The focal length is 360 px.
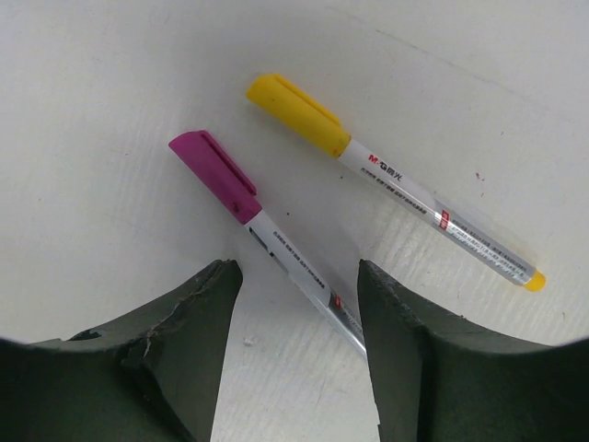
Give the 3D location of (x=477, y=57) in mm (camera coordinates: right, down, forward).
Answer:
(71, -65, 139)

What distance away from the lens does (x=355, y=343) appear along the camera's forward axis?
6.18 inches

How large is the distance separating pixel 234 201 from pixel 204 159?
0.063ft

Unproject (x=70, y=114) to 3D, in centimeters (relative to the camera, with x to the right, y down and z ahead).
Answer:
(-8.9, -4.4, 14.2)

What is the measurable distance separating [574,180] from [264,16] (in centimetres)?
14.2

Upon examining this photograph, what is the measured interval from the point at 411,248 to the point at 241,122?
0.088 m

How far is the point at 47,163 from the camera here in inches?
5.73

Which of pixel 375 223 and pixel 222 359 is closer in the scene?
pixel 222 359

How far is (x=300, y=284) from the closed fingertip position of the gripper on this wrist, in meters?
0.007

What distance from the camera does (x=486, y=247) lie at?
0.144 meters

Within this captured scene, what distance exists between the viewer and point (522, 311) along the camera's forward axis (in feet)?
0.519

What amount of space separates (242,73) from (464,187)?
0.330 ft

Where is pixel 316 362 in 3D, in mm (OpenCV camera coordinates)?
(10, 62, 162)

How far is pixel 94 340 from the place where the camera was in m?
0.067

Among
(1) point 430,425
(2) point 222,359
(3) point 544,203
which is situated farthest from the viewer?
(3) point 544,203

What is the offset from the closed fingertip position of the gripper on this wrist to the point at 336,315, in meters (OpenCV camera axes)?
(0.017, 0.020, 0.002)

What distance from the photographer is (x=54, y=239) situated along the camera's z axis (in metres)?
0.151

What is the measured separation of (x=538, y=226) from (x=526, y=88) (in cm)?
5.6

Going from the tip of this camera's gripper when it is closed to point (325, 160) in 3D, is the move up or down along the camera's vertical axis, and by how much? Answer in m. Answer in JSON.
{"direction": "up", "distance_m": 0.044}

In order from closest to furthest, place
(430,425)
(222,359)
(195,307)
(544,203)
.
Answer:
(430,425)
(195,307)
(222,359)
(544,203)

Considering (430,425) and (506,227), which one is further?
(506,227)

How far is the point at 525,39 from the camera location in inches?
5.44

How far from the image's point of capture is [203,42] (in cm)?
13.8

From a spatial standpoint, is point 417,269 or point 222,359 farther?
point 417,269

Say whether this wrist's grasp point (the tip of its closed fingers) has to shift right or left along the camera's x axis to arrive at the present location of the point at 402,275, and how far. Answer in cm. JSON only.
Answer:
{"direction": "right", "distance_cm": 4.6}

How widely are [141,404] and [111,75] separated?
0.411 ft

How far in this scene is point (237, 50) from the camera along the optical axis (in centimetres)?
13.8
